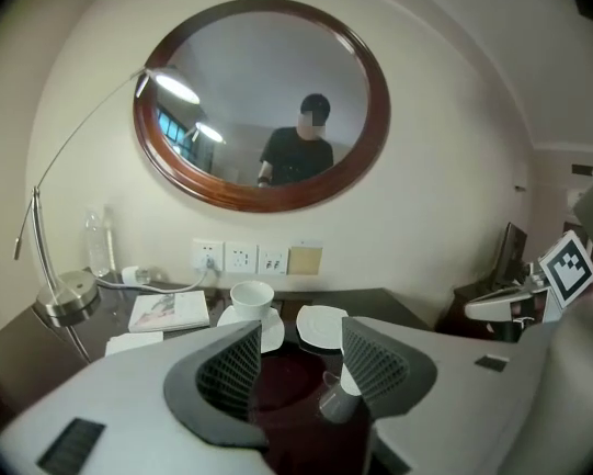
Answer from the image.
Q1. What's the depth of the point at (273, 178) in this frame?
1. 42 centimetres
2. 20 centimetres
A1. 1.

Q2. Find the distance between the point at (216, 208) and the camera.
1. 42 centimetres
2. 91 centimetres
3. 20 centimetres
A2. 1.

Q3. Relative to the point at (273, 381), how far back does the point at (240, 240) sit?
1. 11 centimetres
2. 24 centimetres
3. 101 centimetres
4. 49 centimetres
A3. 2.

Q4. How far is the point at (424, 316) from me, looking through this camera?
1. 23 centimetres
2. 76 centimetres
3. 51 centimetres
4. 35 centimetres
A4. 2.

